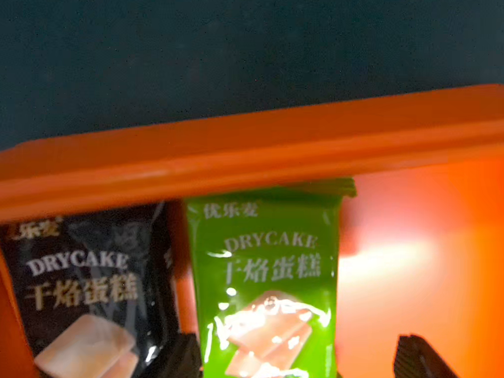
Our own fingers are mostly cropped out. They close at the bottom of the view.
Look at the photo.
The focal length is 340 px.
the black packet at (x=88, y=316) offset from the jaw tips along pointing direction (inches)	0.2
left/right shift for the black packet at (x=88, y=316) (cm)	6.0 to the left
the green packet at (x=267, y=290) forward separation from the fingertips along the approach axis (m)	0.012
